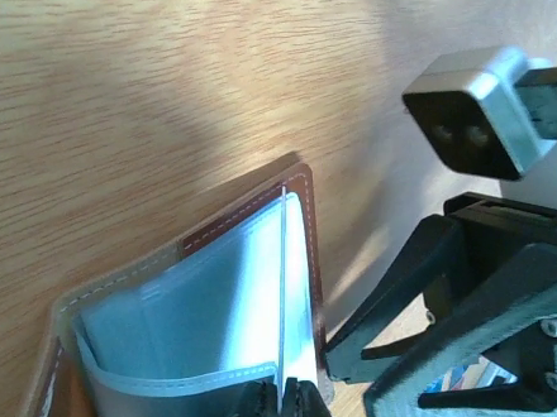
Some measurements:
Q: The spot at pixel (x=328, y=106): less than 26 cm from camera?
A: yes
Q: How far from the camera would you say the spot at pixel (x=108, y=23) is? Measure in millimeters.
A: 100 mm
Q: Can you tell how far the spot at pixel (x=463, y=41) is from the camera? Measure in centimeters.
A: 25.2 cm
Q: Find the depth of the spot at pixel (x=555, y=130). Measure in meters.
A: 0.158 m
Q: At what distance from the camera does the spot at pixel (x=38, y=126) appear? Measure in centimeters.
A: 9.3 cm
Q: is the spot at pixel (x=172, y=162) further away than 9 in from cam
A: no
